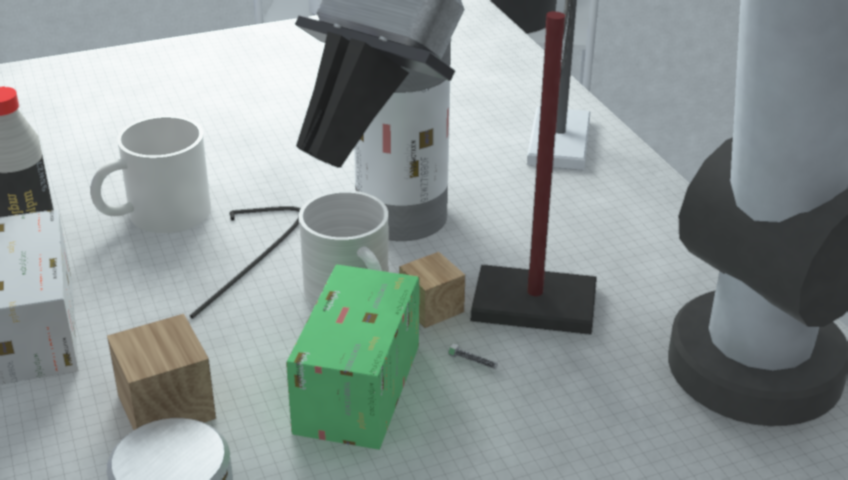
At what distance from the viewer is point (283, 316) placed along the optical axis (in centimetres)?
101.8

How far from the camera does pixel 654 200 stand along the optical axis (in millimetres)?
1174

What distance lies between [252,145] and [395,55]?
72.3 centimetres

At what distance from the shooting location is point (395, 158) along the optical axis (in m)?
1.062

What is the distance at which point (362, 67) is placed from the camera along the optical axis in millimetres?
562

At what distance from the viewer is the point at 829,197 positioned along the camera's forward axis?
822mm

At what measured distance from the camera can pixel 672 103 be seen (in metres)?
2.644

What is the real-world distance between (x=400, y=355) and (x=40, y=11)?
7.918 feet

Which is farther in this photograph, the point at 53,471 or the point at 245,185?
the point at 245,185

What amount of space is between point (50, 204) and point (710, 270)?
23.62 inches

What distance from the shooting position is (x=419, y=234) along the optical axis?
3.648 ft

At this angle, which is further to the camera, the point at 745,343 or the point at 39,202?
the point at 39,202

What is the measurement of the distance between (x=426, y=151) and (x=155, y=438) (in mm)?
365

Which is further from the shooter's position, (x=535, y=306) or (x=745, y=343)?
(x=535, y=306)

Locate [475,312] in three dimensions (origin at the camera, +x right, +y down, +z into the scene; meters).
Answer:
(0.043, 0.061, 1.006)

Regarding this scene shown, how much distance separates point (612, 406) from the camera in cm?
92.9

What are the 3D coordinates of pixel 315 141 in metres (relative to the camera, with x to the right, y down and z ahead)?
(-0.052, -0.047, 0.567)
